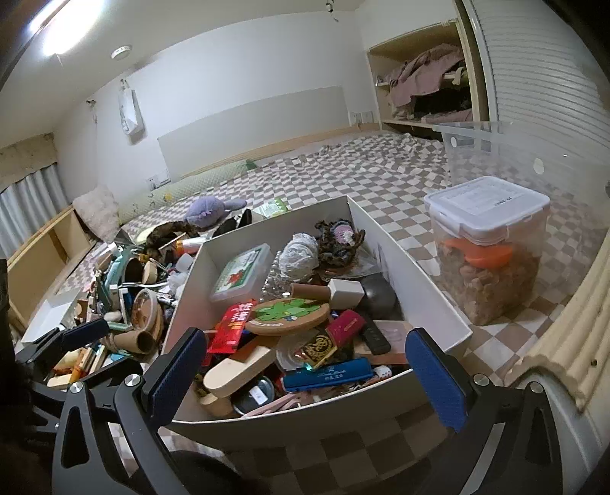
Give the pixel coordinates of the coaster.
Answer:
(290, 314)

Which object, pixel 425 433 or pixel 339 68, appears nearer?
pixel 425 433

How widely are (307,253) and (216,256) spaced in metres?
0.174

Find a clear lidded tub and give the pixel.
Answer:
(488, 244)

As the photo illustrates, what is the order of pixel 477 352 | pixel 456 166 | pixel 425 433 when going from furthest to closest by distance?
pixel 456 166
pixel 477 352
pixel 425 433

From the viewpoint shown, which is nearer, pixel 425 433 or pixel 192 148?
pixel 425 433

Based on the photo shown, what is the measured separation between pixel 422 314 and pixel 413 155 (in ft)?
2.739

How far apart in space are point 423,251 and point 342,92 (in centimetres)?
126.5

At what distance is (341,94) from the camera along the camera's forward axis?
1145mm

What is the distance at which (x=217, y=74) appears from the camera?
3.015 ft

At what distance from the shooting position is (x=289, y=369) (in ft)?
0.631

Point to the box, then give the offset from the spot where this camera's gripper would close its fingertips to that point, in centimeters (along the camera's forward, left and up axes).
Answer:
[419, 282], offset (6.4, -9.9, 1.9)

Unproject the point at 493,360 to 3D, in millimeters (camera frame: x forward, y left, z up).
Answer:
(182, -203, -107)

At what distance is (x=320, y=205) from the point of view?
36.8 cm

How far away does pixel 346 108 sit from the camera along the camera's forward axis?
3.951 ft

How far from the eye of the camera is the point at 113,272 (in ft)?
1.258

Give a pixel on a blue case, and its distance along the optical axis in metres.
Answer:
[328, 375], 0.183 metres

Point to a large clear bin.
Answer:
[534,152]

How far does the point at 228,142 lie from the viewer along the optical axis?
116.8 centimetres

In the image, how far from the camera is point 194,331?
0.096 metres

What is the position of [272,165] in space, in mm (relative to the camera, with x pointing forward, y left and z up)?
(1113, 179, 493)

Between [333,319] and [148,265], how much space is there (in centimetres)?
47.6
